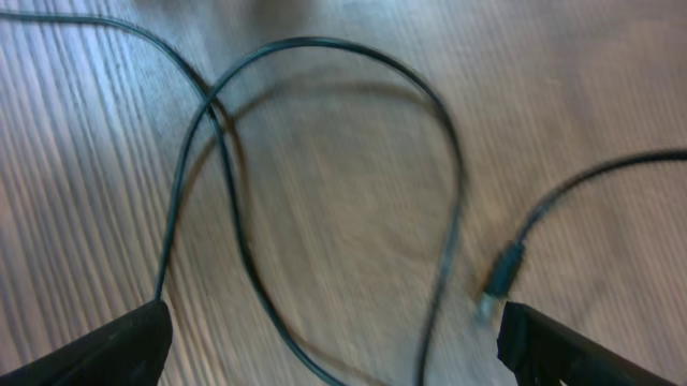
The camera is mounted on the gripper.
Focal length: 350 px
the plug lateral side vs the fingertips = right
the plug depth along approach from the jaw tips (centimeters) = 4.4
